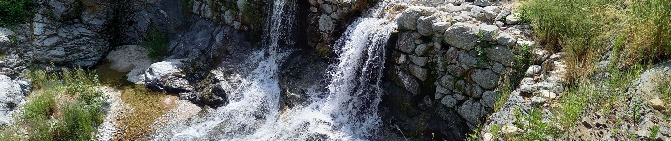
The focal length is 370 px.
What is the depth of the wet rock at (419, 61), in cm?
493.8
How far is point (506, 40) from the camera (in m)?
4.117
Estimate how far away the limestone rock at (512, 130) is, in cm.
309.4
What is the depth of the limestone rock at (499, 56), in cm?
412.5
